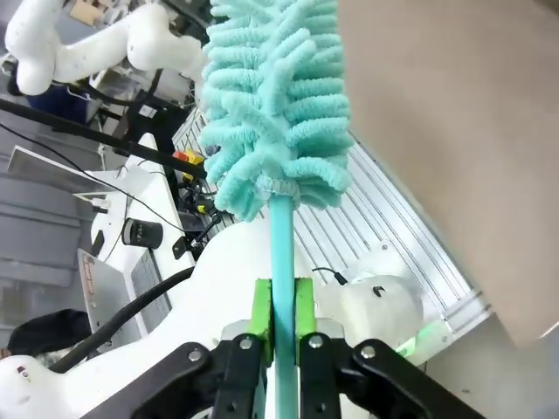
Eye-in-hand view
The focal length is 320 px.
The distance separating the teal fluffy duster near (x=275, y=104) and the surface at (x=200, y=149) is roughly ninety-two centimetres.
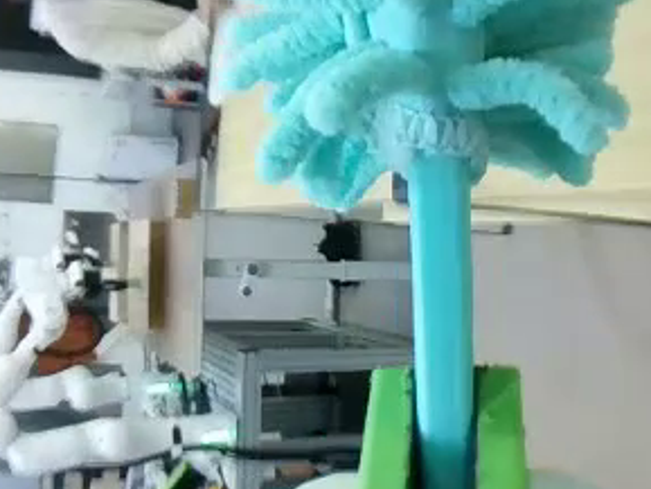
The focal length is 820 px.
The distance separating the surface at (x=129, y=296) and the surface at (x=242, y=181) is roughly two hundred centimetres.
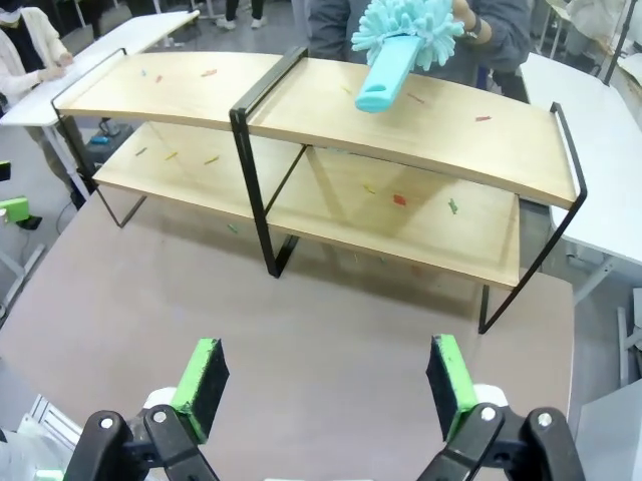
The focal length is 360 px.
The distance separating the surface at (x=152, y=183) and the surface at (x=238, y=16) is roughly four hundred eleven centimetres.
